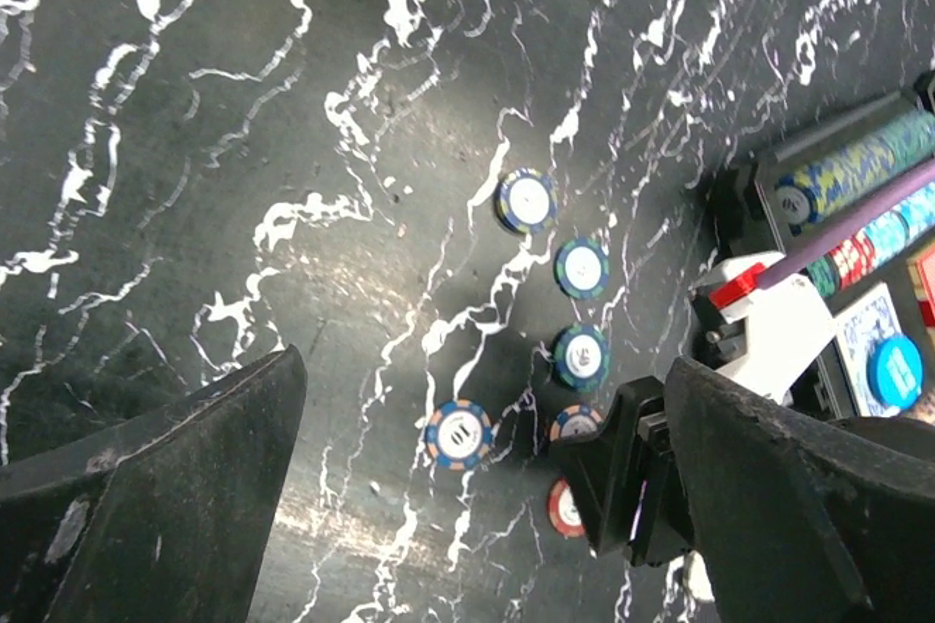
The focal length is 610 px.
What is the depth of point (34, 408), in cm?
27.1
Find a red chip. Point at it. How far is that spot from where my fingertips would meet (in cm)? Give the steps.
Where the fingertips would meet: pixel (479, 363), depth ≈ 14.9 cm
Red chip: pixel (560, 503), depth ≈ 38.2 cm
Forward = object depth - fingertip depth = 38.2 - 14.9 = 23.3 cm
Right of the fingertips ≈ 4.7 cm
Down from the fingertips ≈ 11.6 cm
Straight-line distance = √(forward² + right² + down²) = √(23.3² + 4.7² + 11.6²) = 26.4 cm
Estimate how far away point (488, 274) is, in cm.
36.9
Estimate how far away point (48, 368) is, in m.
0.273
